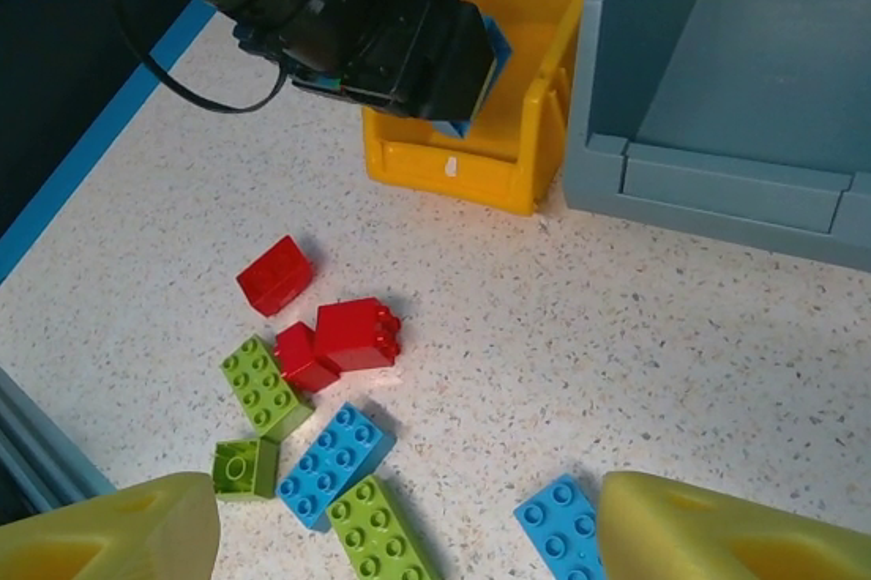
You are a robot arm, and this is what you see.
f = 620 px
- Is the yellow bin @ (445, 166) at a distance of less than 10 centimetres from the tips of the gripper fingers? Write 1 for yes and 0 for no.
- 0
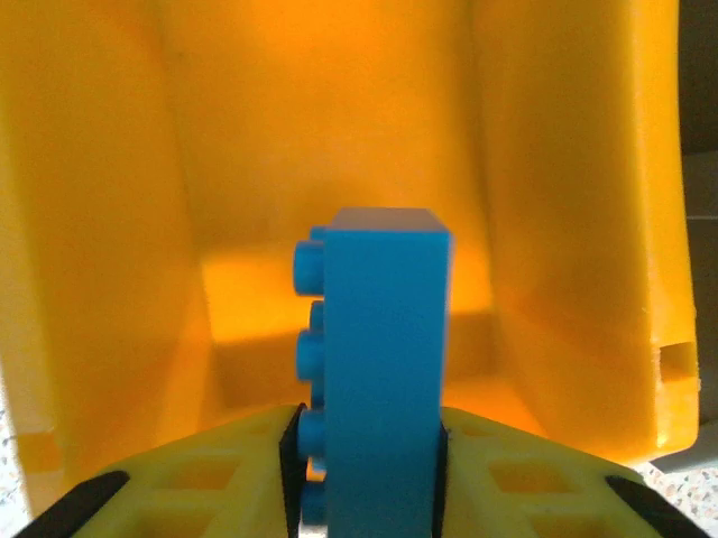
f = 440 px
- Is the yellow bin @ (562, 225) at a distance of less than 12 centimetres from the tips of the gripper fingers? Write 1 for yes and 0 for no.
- 1
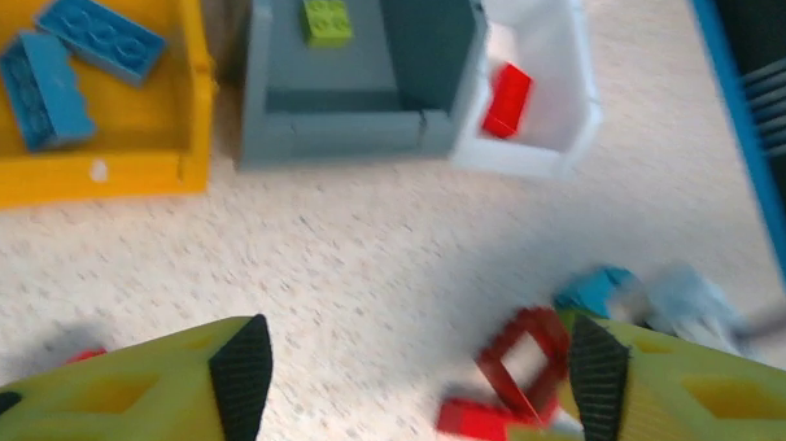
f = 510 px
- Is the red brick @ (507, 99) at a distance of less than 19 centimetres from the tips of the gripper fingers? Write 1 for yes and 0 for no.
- 0
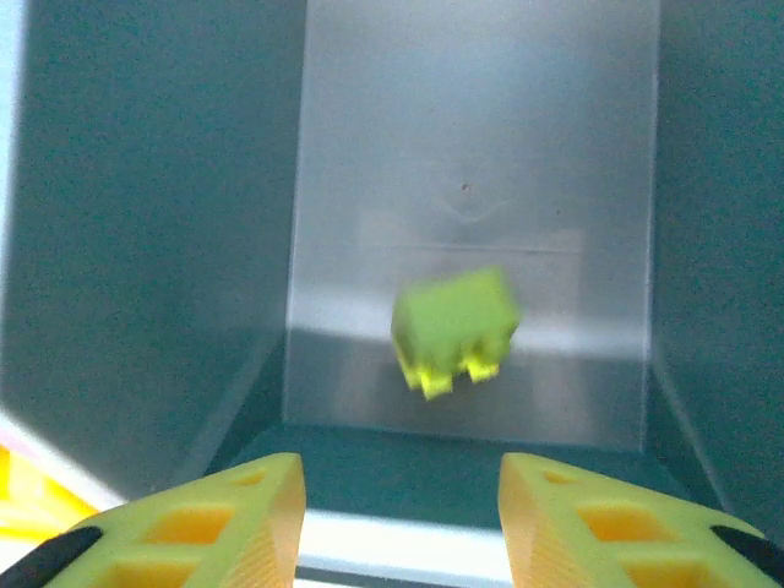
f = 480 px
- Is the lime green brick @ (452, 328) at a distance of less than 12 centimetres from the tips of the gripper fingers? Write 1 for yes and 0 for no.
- 1
